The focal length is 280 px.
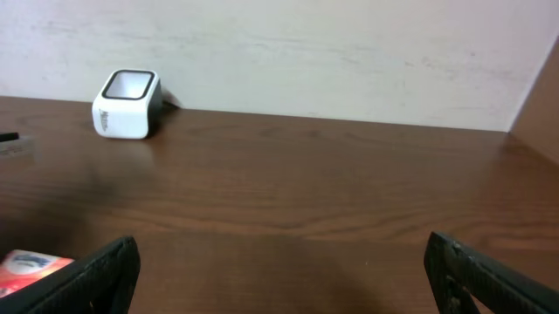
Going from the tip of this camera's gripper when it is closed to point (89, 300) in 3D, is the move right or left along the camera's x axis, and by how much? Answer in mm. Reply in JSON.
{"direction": "left", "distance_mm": 48}

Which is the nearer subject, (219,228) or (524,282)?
(524,282)

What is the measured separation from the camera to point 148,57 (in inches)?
21.42

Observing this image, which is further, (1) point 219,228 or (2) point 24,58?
(2) point 24,58

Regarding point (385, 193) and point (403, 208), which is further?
point (385, 193)

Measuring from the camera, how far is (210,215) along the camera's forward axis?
13.27 inches

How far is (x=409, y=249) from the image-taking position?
0.313 meters

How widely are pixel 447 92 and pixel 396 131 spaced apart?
0.130 meters

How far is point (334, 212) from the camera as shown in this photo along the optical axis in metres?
0.357

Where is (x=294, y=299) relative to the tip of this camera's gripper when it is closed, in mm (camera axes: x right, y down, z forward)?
(16, 95, 159)

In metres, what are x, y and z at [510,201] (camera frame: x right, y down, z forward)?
(0.334, 0.066, 0.401)

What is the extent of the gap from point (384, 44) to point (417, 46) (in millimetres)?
64

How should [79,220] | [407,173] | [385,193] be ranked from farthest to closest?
[407,173] → [385,193] → [79,220]

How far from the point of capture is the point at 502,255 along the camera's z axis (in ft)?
1.034

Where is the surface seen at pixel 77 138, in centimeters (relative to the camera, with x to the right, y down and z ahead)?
(-32.9, -2.9, 46.3)

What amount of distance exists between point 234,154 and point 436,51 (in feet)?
1.403

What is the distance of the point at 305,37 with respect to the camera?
526mm

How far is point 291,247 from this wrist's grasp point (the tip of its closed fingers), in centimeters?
22.0

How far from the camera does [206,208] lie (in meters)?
0.345

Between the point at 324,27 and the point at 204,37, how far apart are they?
0.727 ft

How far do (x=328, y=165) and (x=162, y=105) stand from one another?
0.373 metres

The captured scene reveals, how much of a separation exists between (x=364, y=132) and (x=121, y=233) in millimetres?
450

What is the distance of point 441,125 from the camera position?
61.2 centimetres

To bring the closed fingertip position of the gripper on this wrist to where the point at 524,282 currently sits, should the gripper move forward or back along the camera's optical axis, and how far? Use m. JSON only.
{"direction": "back", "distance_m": 0.033}

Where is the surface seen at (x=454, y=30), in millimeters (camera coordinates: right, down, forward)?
(327, -230, 516)

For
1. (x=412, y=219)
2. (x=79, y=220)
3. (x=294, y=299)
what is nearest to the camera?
(x=294, y=299)

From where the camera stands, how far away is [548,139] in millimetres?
537
